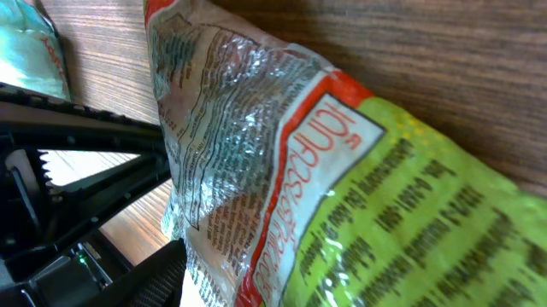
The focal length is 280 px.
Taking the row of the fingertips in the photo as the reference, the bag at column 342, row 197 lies above it.
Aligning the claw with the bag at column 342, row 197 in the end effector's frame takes 1.5cm to the right and 3.9cm up.
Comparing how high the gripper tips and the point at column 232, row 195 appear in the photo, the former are lower.
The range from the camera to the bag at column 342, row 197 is 5.7cm.
